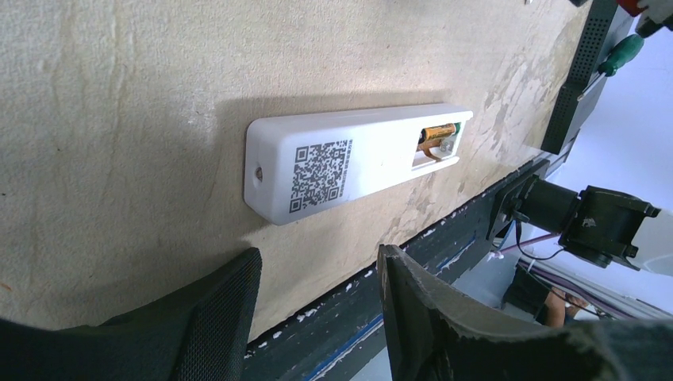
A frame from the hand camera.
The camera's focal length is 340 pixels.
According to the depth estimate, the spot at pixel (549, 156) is 558 millimeters from the camera.
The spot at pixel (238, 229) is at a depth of 137 millimeters.
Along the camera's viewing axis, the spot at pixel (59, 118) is 81 millimeters out.
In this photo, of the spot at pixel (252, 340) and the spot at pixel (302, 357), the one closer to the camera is the spot at pixel (252, 340).
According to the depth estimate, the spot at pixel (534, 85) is 350 millimeters from the camera.
